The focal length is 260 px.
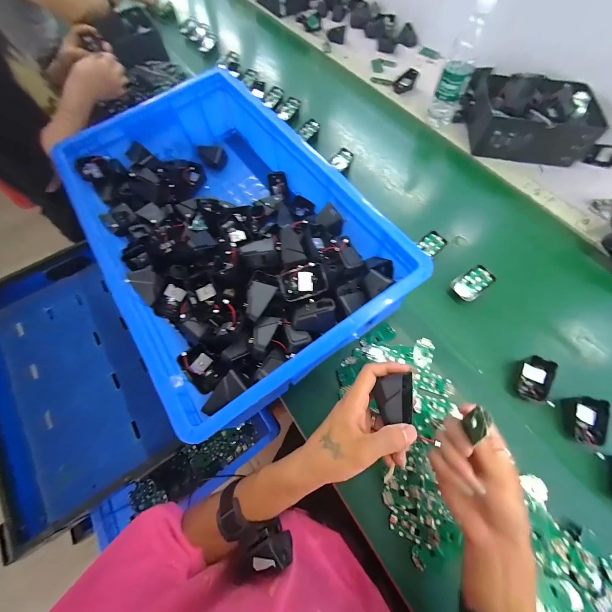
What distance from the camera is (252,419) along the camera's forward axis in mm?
699

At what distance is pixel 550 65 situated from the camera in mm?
700

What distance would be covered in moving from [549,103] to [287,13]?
102.1 centimetres

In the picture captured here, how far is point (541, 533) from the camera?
34.0 centimetres

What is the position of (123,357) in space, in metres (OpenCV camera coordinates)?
(-0.482, 0.137, 0.684)

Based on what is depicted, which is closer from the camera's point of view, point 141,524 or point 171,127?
point 141,524

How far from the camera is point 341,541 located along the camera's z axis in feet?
1.44

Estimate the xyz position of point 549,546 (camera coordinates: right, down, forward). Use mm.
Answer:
(314, 309, 333)

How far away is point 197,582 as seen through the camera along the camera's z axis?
259 millimetres

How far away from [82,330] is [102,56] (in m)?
0.71

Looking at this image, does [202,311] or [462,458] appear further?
[202,311]

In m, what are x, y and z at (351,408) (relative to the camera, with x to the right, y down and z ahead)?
(0.046, 0.105, 0.264)

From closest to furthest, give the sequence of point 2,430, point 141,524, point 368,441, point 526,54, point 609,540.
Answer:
1. point 368,441
2. point 141,524
3. point 609,540
4. point 2,430
5. point 526,54

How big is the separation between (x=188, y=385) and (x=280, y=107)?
770 mm

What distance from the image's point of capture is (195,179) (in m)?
0.62

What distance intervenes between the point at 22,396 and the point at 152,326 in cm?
55.6

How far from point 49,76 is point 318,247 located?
97.7 centimetres

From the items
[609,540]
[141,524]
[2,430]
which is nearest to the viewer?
[141,524]

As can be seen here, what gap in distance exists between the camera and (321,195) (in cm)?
49.3

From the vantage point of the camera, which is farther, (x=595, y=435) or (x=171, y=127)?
(x=171, y=127)

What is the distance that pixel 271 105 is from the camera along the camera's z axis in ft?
2.42

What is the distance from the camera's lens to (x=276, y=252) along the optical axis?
1.410ft

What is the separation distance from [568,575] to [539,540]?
42 mm
